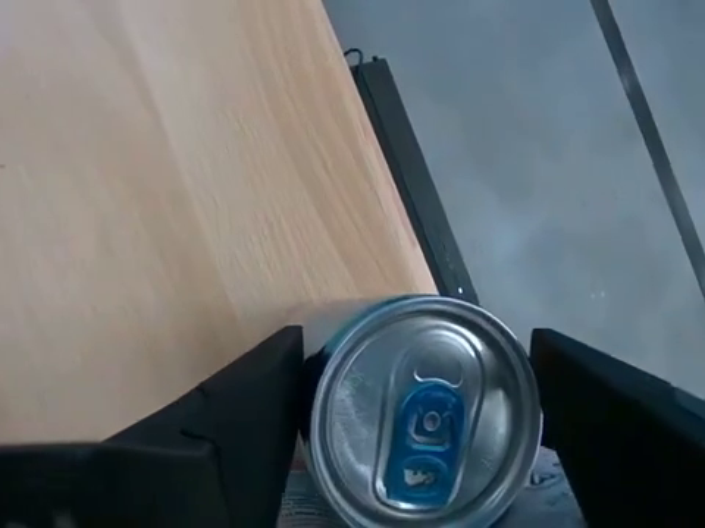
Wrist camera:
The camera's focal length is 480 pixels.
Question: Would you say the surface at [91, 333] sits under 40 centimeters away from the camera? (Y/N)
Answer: Y.

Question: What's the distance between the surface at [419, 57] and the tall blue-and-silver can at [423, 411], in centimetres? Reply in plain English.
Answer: ~139.6 centimeters

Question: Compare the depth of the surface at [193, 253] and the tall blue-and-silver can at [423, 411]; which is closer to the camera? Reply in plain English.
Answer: The tall blue-and-silver can at [423, 411].

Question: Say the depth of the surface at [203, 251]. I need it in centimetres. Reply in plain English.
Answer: It's 21.5 centimeters away.

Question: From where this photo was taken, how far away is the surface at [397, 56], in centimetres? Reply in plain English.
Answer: Depth: 132.1 centimeters.

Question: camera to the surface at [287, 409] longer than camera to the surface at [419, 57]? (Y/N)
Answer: N.

